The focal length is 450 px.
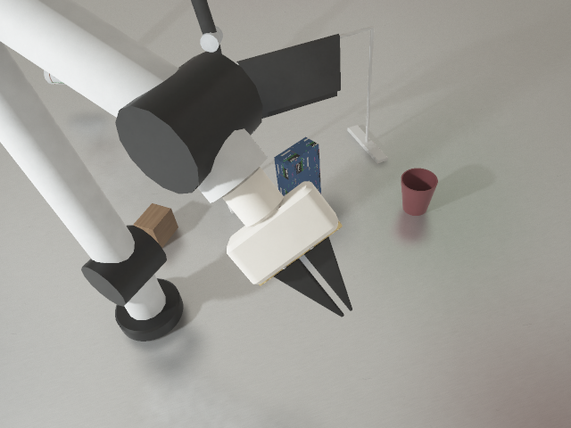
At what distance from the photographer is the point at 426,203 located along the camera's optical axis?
0.97 m

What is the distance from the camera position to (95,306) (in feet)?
2.99

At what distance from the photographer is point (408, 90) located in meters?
1.36

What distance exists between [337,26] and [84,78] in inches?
57.75

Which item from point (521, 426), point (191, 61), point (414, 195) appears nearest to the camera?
point (191, 61)

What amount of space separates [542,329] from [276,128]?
0.81 meters

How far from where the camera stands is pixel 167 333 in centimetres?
84.8

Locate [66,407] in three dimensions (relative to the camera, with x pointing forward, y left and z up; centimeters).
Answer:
(77.2, 37.2, -32.8)

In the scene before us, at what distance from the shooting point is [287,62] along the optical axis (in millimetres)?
939

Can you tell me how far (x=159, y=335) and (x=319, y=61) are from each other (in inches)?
25.25

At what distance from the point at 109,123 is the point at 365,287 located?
946mm

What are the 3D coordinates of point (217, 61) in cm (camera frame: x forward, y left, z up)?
(41.9, 6.3, 14.0)

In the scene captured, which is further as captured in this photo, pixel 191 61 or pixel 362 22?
pixel 362 22

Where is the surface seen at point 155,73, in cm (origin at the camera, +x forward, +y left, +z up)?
(40.6, 11.6, 12.6)

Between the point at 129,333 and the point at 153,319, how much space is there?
49 millimetres

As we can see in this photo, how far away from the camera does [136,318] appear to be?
0.84m

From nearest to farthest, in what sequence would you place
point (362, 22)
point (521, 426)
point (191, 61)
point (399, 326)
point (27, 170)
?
1. point (191, 61)
2. point (27, 170)
3. point (521, 426)
4. point (399, 326)
5. point (362, 22)

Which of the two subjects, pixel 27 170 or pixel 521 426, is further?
pixel 521 426

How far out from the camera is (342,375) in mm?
766

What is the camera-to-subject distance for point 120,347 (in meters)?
0.84

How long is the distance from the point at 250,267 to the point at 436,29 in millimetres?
1477

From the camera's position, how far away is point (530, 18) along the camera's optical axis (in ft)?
5.28
